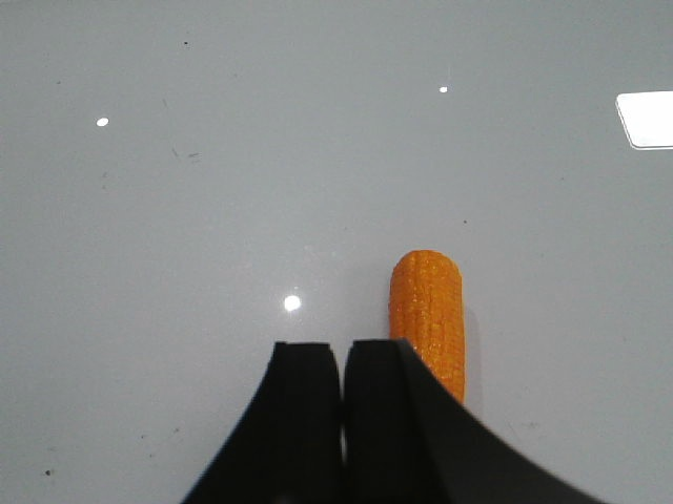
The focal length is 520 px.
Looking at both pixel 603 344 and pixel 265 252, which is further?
pixel 265 252

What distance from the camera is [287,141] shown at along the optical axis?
51.6cm

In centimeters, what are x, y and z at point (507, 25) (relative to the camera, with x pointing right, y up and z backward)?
(19.5, 23.9, -58.3)

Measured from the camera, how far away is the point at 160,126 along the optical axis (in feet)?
1.836

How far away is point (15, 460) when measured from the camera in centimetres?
35.4

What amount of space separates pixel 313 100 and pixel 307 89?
0.020 metres

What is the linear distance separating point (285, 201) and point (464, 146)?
17.1 centimetres

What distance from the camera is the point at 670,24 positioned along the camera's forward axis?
54.4 centimetres

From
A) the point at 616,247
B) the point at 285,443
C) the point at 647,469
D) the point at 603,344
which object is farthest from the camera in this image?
the point at 616,247

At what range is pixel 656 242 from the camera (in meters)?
0.388

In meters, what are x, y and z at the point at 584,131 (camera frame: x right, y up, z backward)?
(0.224, 0.097, -0.466)

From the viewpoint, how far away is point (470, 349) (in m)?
0.357

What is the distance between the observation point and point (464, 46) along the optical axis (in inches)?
22.40

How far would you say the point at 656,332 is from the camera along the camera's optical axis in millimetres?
346

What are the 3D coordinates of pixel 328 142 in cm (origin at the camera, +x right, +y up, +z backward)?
(-0.4, 9.6, -50.6)

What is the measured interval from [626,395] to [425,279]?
0.463ft

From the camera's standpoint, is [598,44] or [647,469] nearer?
[647,469]

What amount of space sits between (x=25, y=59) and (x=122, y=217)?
36.7 centimetres

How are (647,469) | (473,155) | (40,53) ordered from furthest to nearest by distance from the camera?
1. (40,53)
2. (473,155)
3. (647,469)

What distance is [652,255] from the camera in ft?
1.250

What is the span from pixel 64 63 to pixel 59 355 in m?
0.433

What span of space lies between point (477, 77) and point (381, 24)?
15.4cm

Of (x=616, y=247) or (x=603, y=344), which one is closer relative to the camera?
(x=603, y=344)
